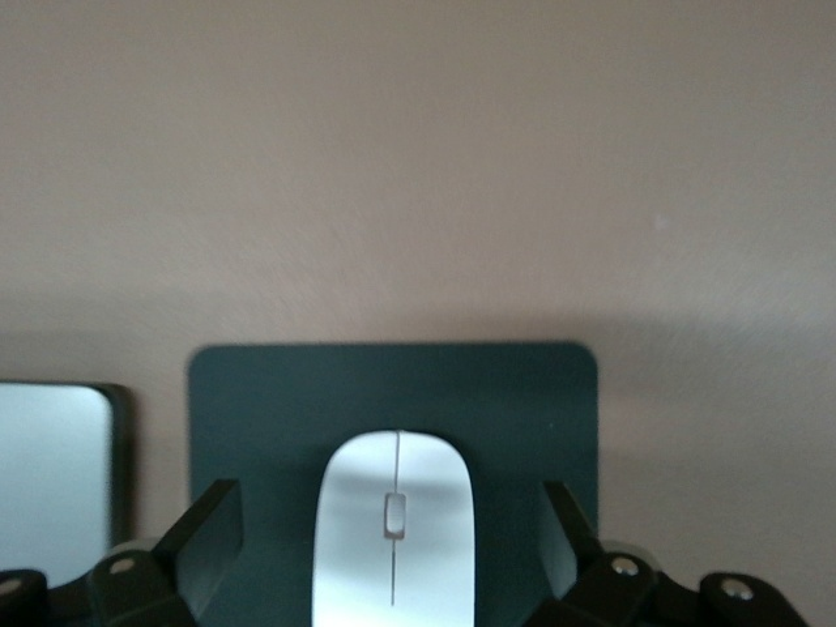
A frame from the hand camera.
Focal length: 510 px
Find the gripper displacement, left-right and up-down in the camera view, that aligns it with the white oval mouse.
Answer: right by 1 millimetre / down by 17 millimetres
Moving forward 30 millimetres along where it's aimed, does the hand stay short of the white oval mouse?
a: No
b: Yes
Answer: a
